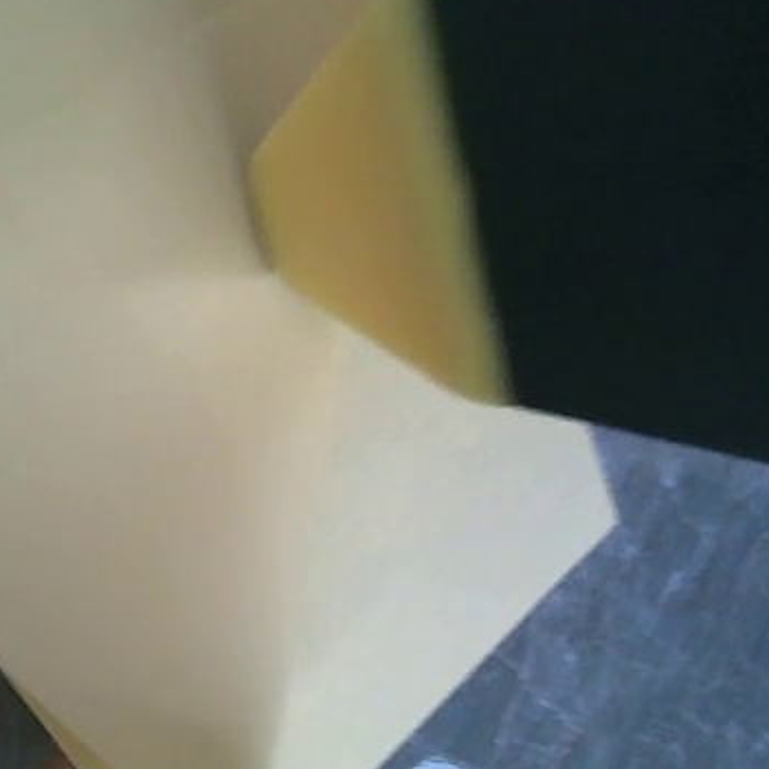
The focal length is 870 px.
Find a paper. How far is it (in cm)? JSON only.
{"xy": [236, 545], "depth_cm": 10.6}
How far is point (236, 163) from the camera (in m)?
0.10
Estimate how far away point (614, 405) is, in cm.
7.4
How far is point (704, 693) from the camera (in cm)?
18.4
